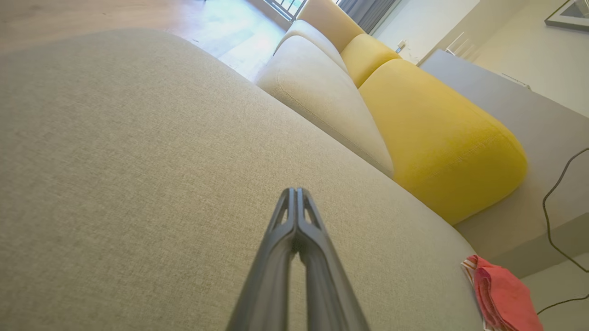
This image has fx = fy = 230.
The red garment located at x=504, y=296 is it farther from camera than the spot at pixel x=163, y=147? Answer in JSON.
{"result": true}
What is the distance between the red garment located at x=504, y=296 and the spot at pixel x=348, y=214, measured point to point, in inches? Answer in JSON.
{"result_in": 13.9}
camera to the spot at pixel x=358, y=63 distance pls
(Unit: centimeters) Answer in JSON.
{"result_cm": 184.8}
